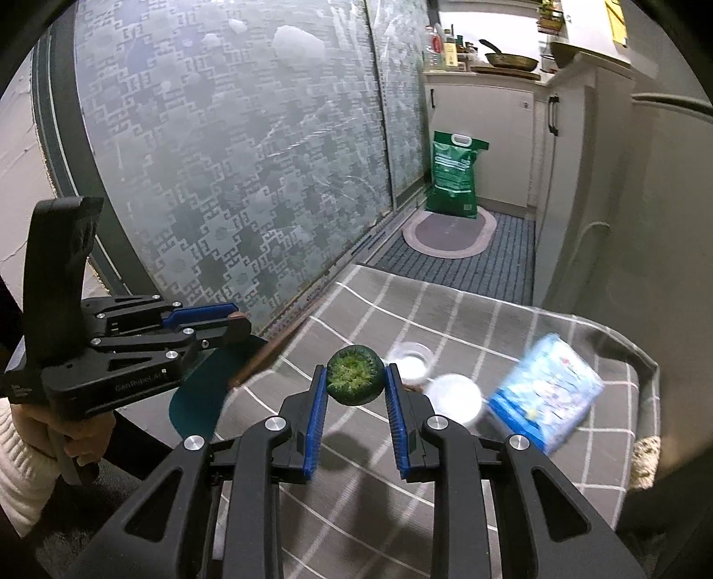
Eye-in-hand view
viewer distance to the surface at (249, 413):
15.6 centimetres
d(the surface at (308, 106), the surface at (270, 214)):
30.4 centimetres
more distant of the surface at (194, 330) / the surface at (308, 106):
the surface at (308, 106)
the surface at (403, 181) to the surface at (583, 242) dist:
97.5 centimetres
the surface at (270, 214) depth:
58.9 centimetres
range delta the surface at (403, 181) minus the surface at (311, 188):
53.3 centimetres
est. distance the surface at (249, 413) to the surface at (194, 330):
6.3 centimetres
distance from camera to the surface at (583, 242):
36.9 centimetres
